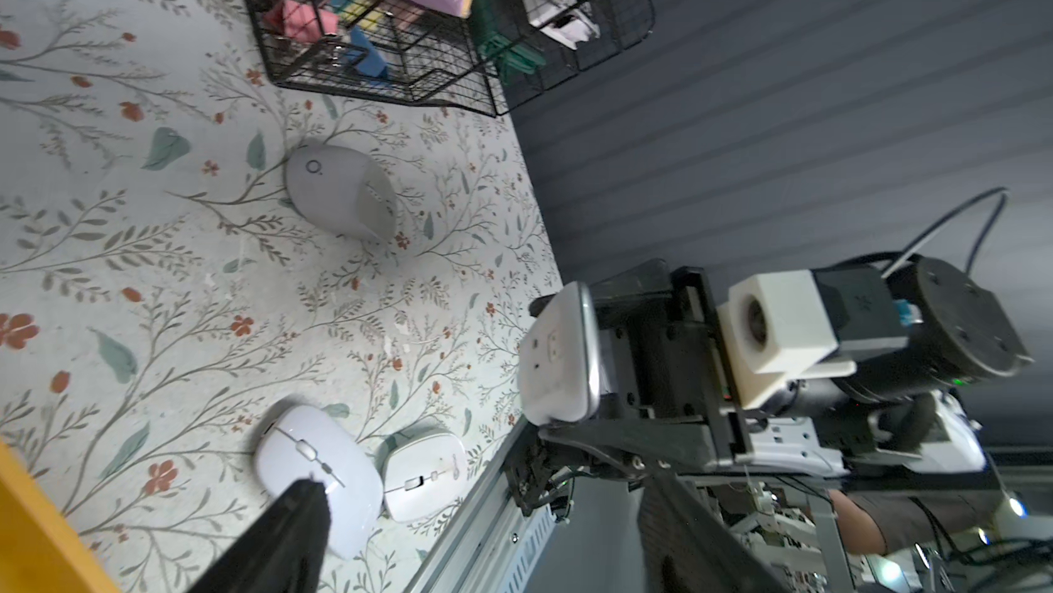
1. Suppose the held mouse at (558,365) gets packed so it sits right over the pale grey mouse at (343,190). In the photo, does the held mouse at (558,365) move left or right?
Left
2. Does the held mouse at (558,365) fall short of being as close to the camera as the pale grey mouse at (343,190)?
No
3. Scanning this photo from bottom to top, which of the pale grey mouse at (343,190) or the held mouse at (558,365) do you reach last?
The pale grey mouse
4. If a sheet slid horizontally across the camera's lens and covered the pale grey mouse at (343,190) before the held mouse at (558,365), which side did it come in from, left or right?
Left
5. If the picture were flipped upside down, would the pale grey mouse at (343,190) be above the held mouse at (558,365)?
No
